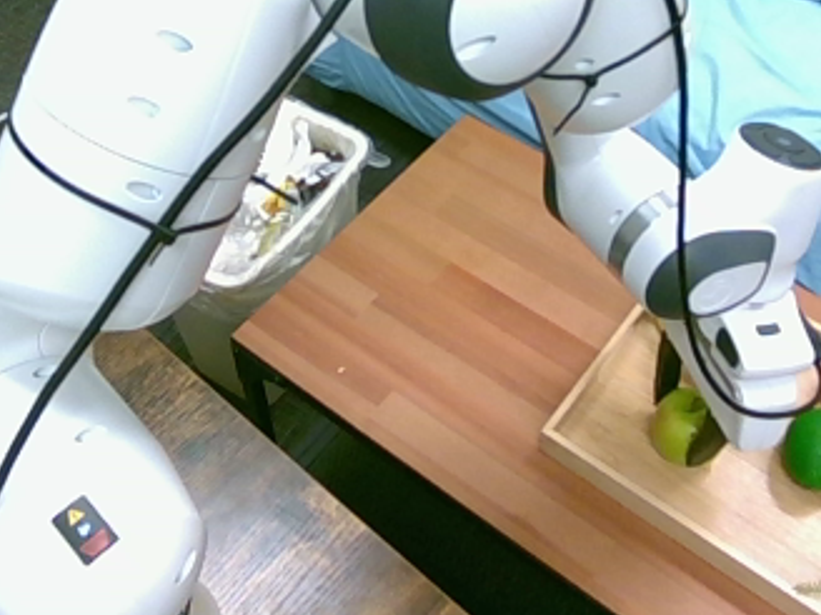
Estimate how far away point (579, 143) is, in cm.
73.8
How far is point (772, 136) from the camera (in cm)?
73.3
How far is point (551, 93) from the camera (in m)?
0.562
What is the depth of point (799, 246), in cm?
75.5
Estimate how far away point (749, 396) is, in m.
0.775
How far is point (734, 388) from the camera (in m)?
0.813
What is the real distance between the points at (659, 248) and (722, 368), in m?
0.188
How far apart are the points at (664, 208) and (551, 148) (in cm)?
9.2
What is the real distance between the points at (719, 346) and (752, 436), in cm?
7.6
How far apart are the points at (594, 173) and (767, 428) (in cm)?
25.3
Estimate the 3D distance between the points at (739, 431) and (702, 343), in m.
0.085
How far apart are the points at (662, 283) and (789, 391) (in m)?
0.171
